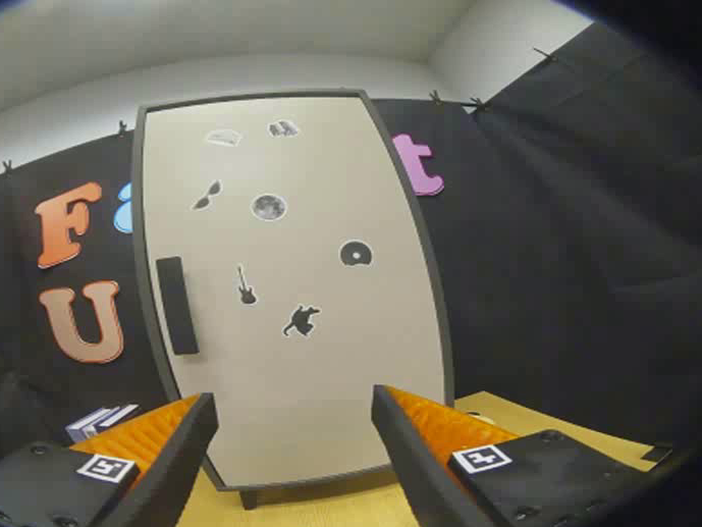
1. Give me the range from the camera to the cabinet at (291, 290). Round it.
~44 cm.
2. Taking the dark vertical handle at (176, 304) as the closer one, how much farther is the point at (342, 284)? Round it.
~8 cm.
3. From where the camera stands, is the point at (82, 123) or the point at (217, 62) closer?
The point at (82, 123).
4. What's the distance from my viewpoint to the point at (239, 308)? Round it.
~42 cm.
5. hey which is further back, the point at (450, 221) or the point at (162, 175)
The point at (450, 221).
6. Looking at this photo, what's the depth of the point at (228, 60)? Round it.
~166 cm.
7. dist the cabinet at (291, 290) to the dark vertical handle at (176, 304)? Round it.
~15 cm.
